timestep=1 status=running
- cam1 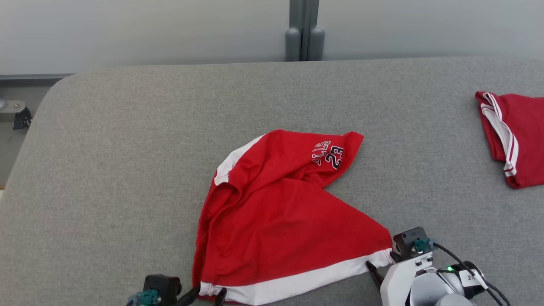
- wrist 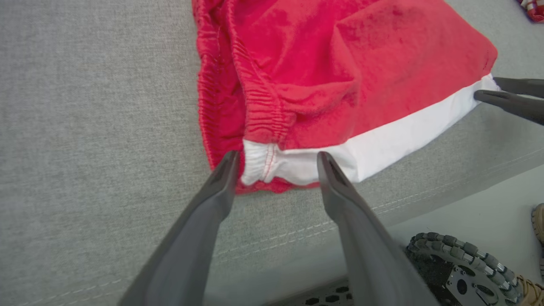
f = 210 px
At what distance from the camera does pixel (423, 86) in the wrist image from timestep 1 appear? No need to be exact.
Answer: About 0.18 m.
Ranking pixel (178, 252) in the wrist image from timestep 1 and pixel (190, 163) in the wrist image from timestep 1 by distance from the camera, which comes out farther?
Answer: Pixel (190, 163) in the wrist image from timestep 1.
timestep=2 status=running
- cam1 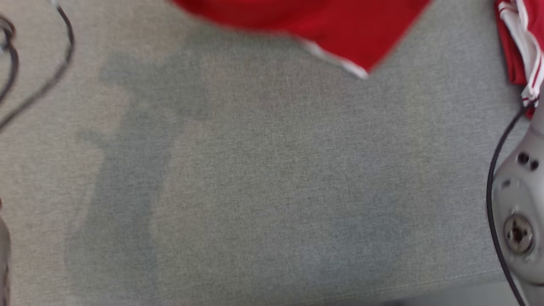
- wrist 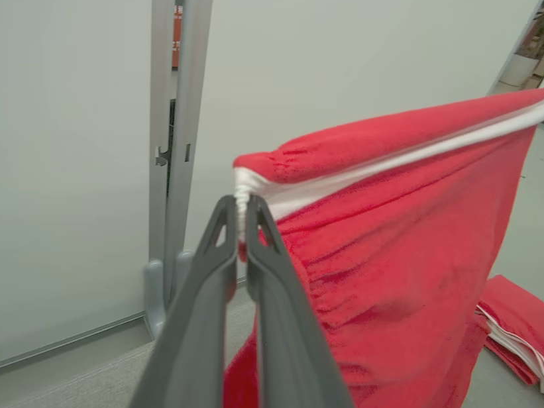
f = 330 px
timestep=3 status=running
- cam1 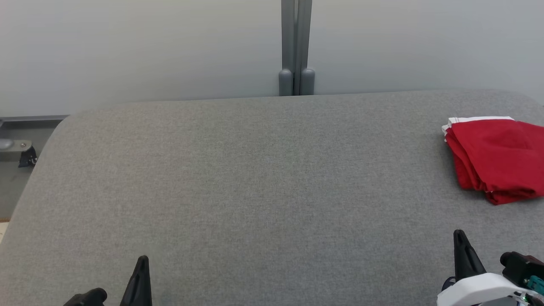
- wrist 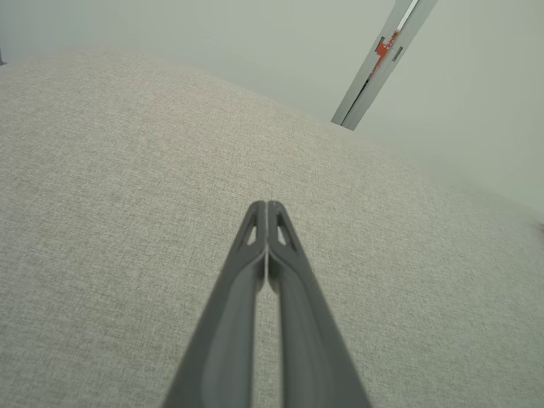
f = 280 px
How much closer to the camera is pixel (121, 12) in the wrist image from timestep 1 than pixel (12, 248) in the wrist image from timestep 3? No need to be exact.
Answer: 0.02 m.
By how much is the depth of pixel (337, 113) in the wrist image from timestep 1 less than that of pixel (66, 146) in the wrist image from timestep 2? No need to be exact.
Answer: 0.29 m.
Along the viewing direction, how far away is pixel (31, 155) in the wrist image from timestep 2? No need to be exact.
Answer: About 0.39 m.
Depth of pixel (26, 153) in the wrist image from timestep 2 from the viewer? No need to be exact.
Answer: About 0.38 m.
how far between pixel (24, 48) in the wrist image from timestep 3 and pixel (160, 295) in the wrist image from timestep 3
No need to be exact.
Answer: About 0.97 m.
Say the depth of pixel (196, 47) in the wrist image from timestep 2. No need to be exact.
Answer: About 0.43 m.
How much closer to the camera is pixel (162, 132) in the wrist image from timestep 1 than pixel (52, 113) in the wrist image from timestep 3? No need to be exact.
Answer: 0.11 m.
